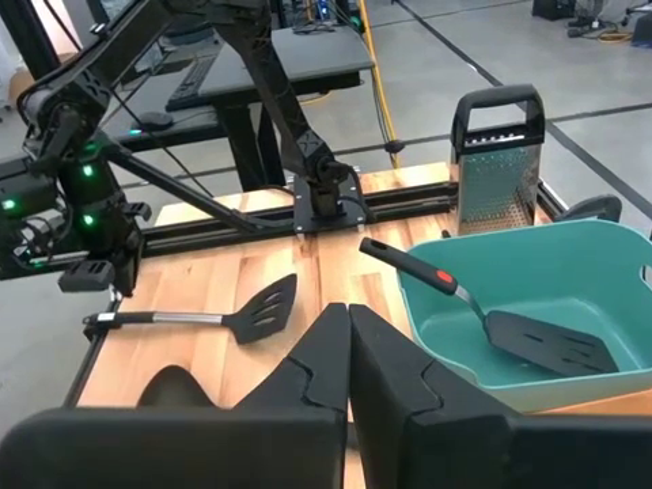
Operator: Depth to the spot at (463, 389), please. Answer in a sentence.
Robot: The depth is 65 millimetres.
Operator: Depth check: is the spot at (222, 326) in front of the spot at (198, 269) from the camera's point of view?
Robot: yes
Operator: the depth at the spot at (276, 330)? Answer in a sentence.
Robot: Its depth is about 570 millimetres.
Operator: Which of the two, the spot at (186, 90) or the spot at (174, 294), is further from the camera? Tell me briefly.
Robot: Probably the spot at (186, 90).
Operator: What's the straight distance from the spot at (186, 90) over to the spot at (198, 269)? Answer in a sentence.
Robot: The distance is about 767 millimetres.
Operator: What's the distance from my viewpoint to the spot at (557, 231)? Tell me briefly.
Robot: Close to 529 millimetres.
Operator: So how far is the spot at (222, 326) from the spot at (276, 330)? Tell me briefly.
Robot: Just about 115 millimetres.
